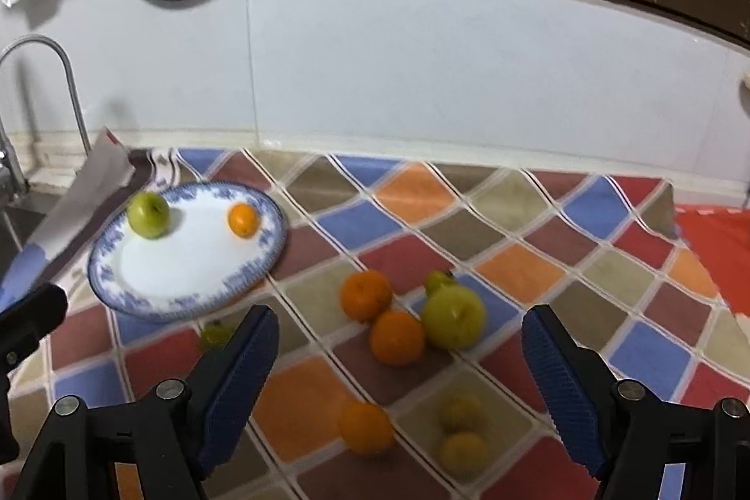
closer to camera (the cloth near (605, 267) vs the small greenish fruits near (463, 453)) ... the small greenish fruits
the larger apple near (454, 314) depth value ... 10 inches
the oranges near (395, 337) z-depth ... 10 inches
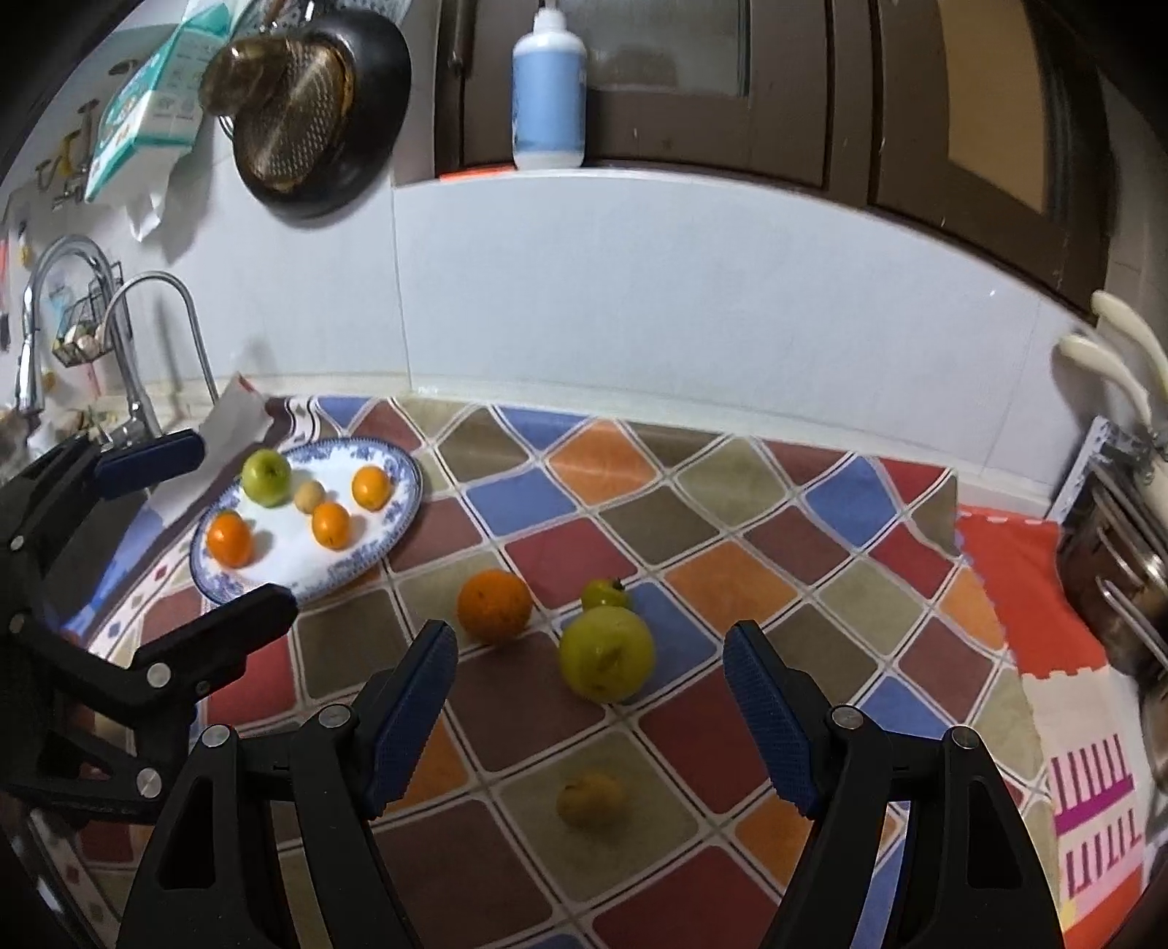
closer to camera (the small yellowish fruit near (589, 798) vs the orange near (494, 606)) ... the small yellowish fruit
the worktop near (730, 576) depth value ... 11 inches
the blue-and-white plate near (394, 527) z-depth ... 12 inches
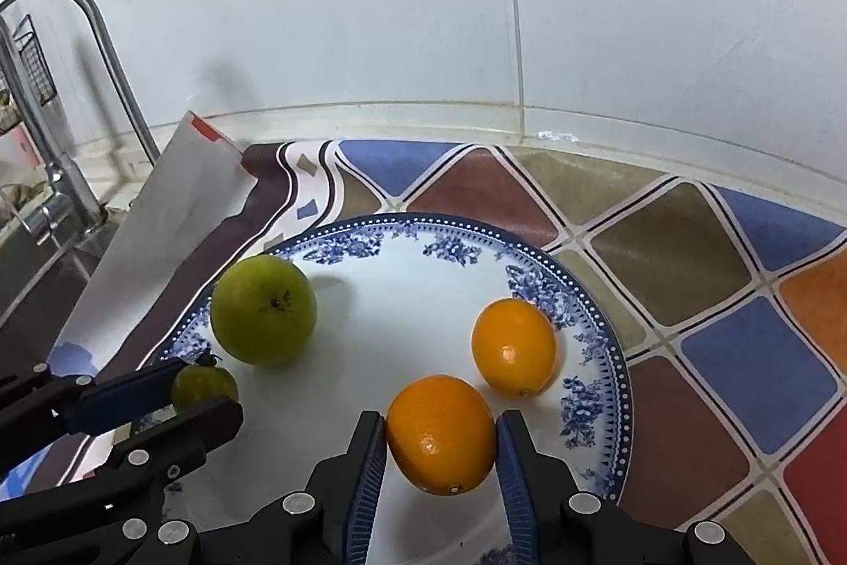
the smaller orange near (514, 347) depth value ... 6 inches
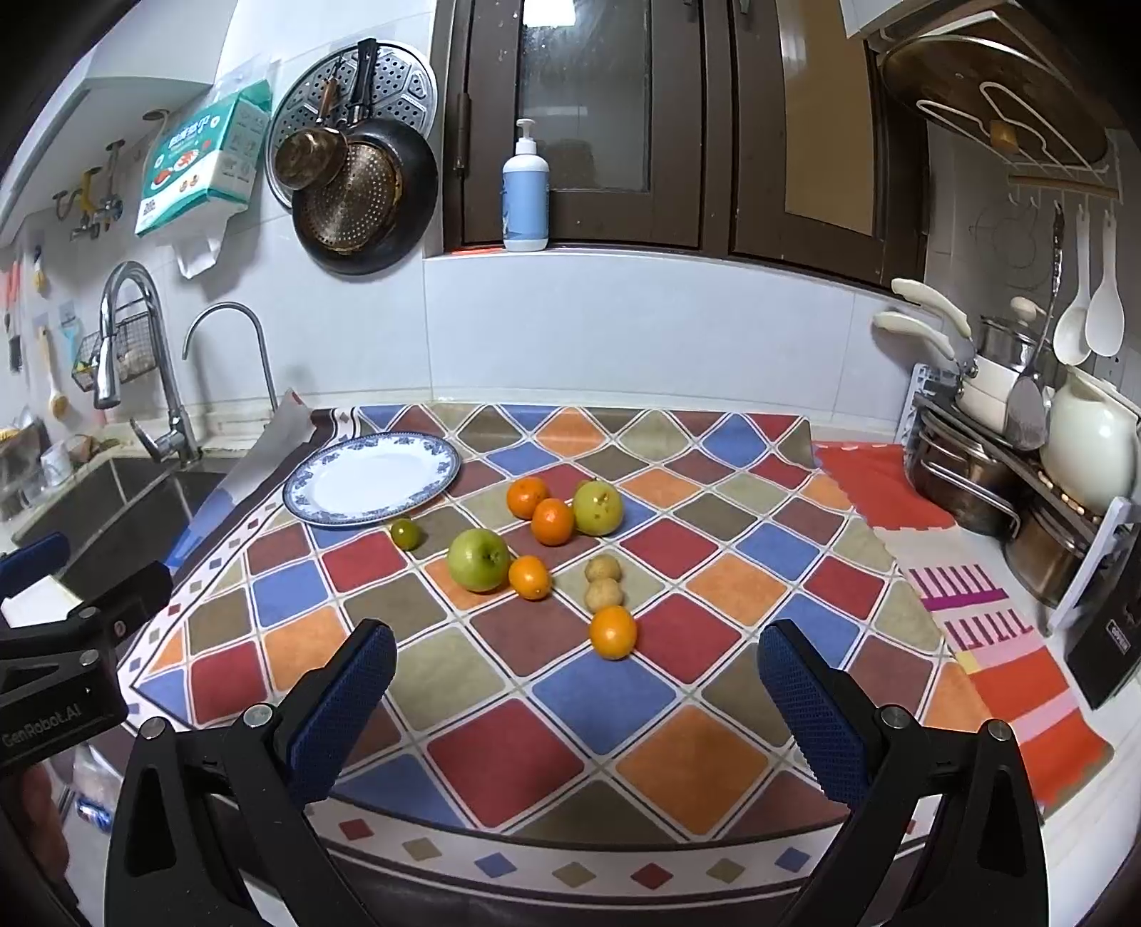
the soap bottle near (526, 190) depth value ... 18 inches
